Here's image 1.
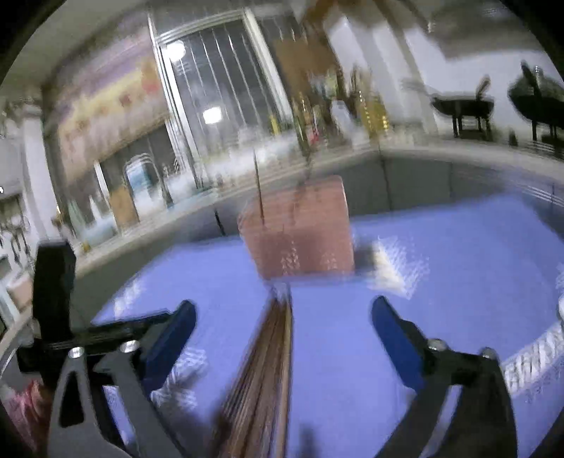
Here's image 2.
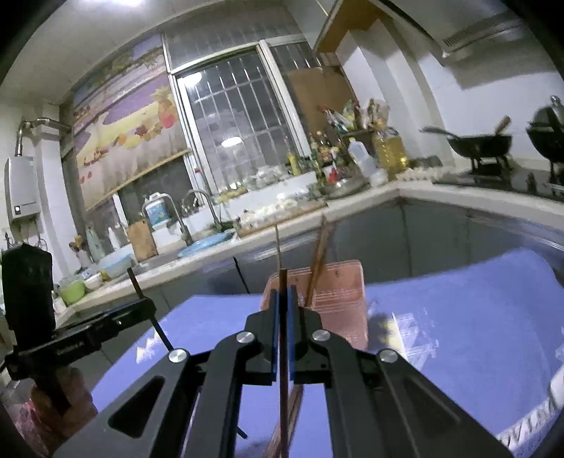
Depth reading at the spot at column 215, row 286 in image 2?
I'd say 0.848 meters.

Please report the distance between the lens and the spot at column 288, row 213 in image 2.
Depth: 0.910 meters.

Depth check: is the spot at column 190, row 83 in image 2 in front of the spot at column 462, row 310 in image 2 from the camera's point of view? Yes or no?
No

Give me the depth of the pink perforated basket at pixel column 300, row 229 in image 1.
I'd estimate 0.298 meters.

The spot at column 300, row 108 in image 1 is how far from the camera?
I'd estimate 1.242 meters.

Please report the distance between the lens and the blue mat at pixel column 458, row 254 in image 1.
Depth: 0.259 meters.

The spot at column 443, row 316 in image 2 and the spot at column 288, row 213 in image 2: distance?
Close to 0.718 meters.

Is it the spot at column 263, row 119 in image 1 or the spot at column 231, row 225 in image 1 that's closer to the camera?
It looks like the spot at column 231, row 225 in image 1 is nearer.

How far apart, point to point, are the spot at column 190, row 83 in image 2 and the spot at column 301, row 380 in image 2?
Somewhere around 1.869 meters.

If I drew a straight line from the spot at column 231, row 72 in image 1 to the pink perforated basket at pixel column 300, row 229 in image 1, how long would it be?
About 1.592 meters apart.

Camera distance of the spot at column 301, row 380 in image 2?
Depth: 0.069 meters.

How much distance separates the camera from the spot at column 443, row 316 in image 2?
It's about 0.287 meters away.

